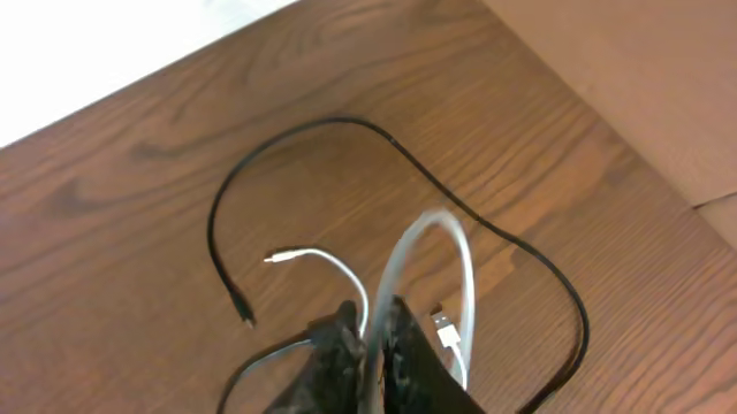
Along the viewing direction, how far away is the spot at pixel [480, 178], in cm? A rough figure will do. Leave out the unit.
35

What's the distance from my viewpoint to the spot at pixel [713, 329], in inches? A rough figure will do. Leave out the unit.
12

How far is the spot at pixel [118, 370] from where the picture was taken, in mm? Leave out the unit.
283

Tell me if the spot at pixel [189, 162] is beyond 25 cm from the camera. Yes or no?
Yes

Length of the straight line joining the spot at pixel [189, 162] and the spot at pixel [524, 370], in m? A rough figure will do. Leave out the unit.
0.34

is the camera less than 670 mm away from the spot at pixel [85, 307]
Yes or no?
Yes

